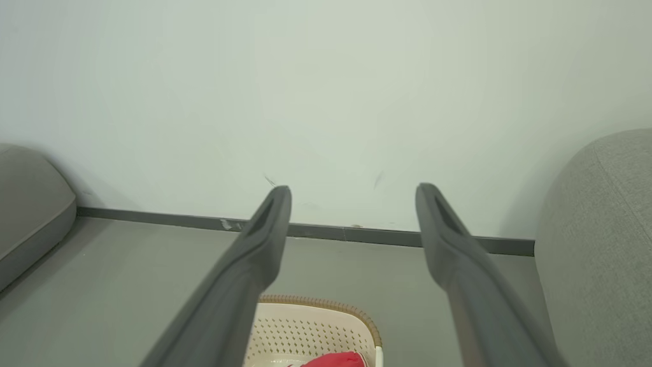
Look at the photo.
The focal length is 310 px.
### Okay, how far behind the point at x=353, y=98 does the point at x=65, y=157 sit? Roughly is fine. Reply in plain English.
Around 42 centimetres, I think.

### I need the actual distance from the point at x=442, y=120 to the point at x=414, y=269, not the on-screen one. Roughly is fine. Reply in plain English.
About 33 centimetres, straight-line.

### What depth does the camera see the point at x=442, y=120 at? Roughly is fine. Reply in plain English.
Looks like 52 centimetres.

### The point at x=530, y=199 and the point at x=414, y=269: which of them is farther from the lens? Reply in plain English.
the point at x=414, y=269

### What's the z-distance of the point at x=291, y=179 from the camera? Roughly is fine. Reply in plain English.
72 centimetres or so.

### Could you tell me how far apart the point at x=353, y=98 and the point at x=65, y=157 really are? Roughly is fine. Reply in plain English.
About 95 centimetres apart.

### Is the point at x=209, y=97 less than 200 centimetres away from where the picture was taken?
yep

